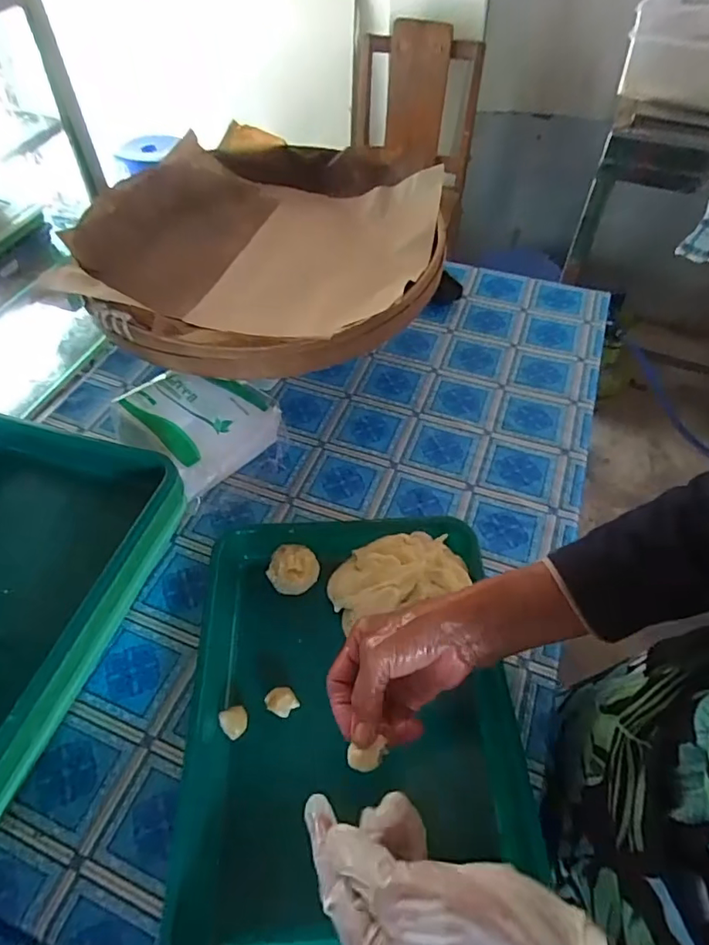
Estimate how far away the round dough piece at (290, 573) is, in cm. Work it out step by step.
Edge pixels: (266, 570), (320, 570)
True span ≈ 5.7 cm
Span in pixels = 320 − 266 = 54 px
Focal length ≈ 530 px
Depth = focal length × true span / span in pixels = 530 × 5.7 / 54 = 55.9 cm
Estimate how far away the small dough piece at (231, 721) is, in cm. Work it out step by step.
Edge pixels: (233, 706), (233, 741)
True span ≈ 3.2 cm
Span in pixels = 741 − 706 = 35 px
Depth = focal length × true span / span in pixels = 530 × 3.2 / 35 = 48.5 cm
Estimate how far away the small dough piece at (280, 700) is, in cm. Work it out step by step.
Edge pixels: (269, 712), (293, 691)
True span ≈ 3.0 cm
Span in pixels = √((293 − 269)² + (712 − 691)²) = 32 px
Depth = focal length × true span / span in pixels = 530 × 3.0 / 32 = 49.7 cm
